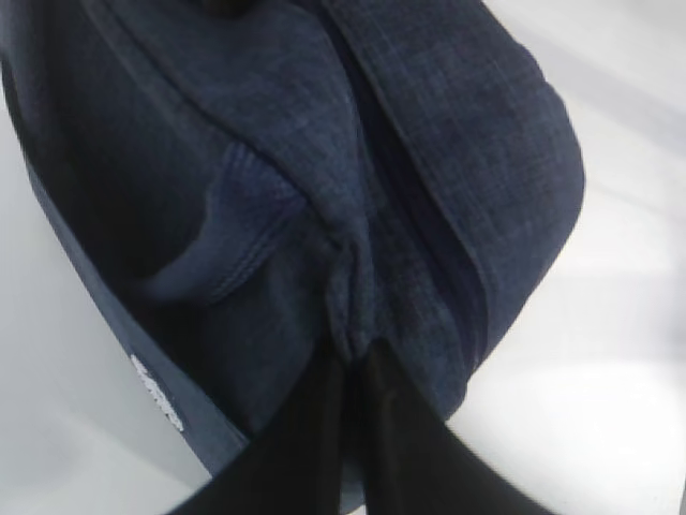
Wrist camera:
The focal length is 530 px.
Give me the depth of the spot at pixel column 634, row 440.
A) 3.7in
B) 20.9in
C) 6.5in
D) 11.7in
D
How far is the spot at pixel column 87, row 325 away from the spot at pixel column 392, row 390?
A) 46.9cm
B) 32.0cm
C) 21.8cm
C
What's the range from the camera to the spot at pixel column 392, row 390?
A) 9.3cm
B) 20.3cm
A
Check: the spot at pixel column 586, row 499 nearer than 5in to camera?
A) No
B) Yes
A
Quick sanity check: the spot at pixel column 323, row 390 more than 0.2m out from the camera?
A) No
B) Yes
A
